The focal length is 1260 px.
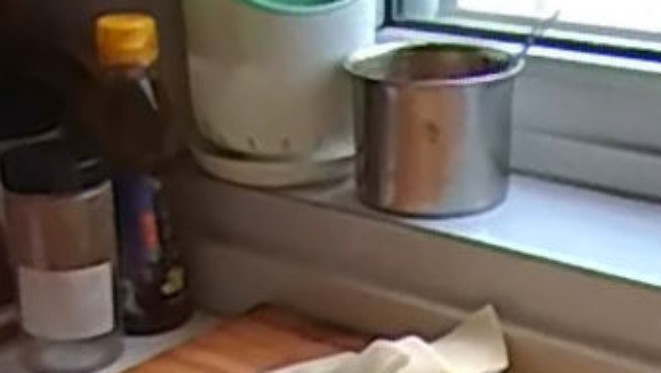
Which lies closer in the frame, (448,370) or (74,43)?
(448,370)

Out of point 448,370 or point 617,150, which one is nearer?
point 448,370

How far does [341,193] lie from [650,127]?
179 mm

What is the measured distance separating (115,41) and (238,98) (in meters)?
0.075

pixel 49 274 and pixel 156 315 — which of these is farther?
pixel 156 315

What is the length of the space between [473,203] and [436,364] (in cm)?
13.7

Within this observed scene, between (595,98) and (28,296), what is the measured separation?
1.060 feet

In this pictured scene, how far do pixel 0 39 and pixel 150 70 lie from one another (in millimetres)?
153

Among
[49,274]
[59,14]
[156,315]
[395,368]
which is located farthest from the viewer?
[59,14]

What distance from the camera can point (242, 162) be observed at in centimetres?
74.1

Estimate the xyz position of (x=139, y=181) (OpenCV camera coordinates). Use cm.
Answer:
(-10.5, -0.3, 69.3)

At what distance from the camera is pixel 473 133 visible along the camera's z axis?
68.3 cm

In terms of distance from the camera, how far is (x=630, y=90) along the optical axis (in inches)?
26.28

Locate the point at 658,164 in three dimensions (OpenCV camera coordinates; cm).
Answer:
(17.6, -1.2, 67.5)

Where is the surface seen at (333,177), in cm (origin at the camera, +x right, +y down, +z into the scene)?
(0.2, -0.5, 73.1)

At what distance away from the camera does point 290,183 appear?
0.740 metres

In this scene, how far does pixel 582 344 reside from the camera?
0.628m

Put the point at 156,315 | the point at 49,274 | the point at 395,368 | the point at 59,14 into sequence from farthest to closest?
the point at 59,14
the point at 156,315
the point at 49,274
the point at 395,368

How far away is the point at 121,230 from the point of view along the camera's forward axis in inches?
27.34

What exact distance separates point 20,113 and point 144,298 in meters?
0.203

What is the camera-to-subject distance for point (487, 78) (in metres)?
0.672

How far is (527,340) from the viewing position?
24.98 inches

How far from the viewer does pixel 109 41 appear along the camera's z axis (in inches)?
27.63
